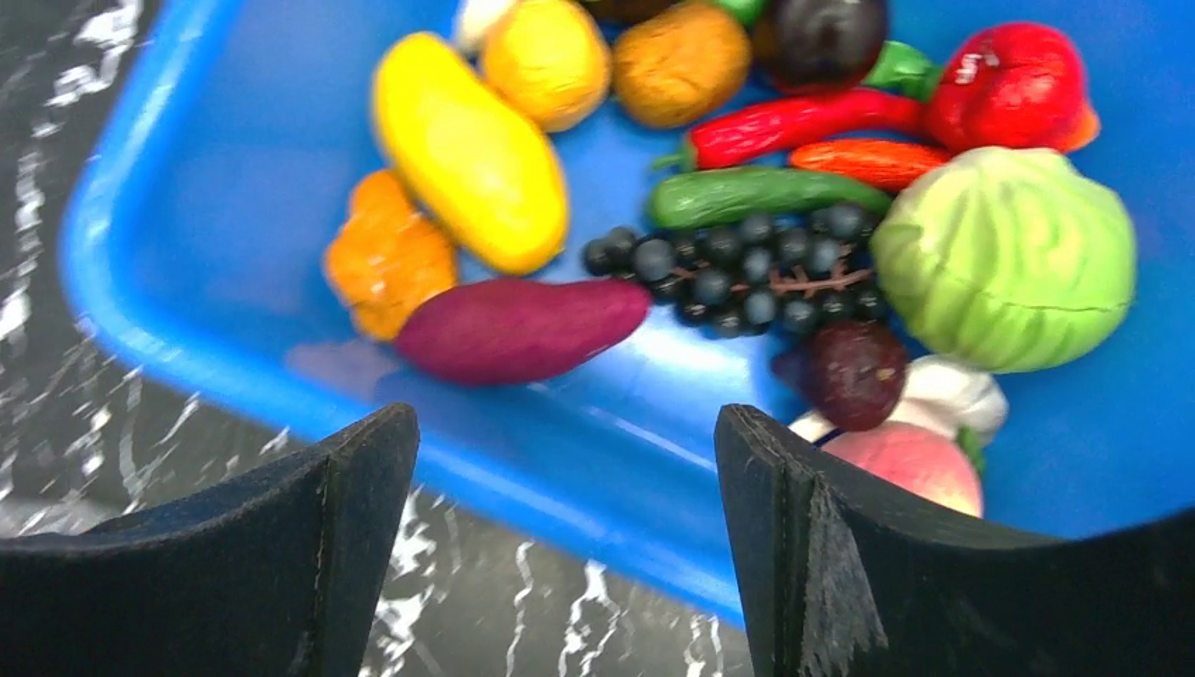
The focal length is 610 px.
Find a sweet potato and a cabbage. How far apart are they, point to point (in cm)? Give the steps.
Sweet potato: at (515, 329), depth ≈ 26.4 cm
Cabbage: at (1005, 254), depth ≈ 22.7 cm
Gap across the image ≈ 19.0 cm
Depth gap = 26.4 − 22.7 = 3.7 cm
Distance = √(gap across the image² + depth gap²) = √(19.0² + 3.7²) = 19.4 cm
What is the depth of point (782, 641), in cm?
10.1
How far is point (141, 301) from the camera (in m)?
0.192
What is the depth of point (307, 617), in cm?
9.2
